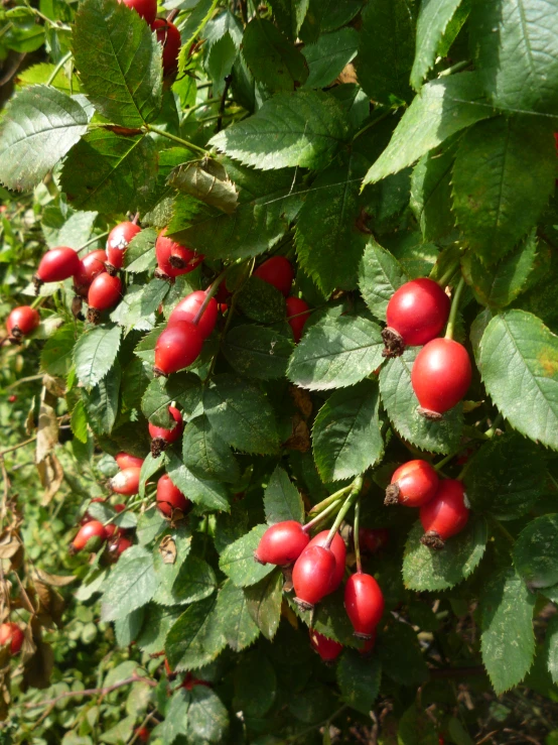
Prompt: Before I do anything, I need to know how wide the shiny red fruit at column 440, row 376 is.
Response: 0.014 m

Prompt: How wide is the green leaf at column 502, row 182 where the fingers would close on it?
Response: 0.022 m

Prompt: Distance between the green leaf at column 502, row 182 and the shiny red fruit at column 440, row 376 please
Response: 0.046 m

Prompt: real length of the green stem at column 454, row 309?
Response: 0.015 m

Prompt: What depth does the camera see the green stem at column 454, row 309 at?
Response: 0.204 m

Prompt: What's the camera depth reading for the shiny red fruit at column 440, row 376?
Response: 0.193 m

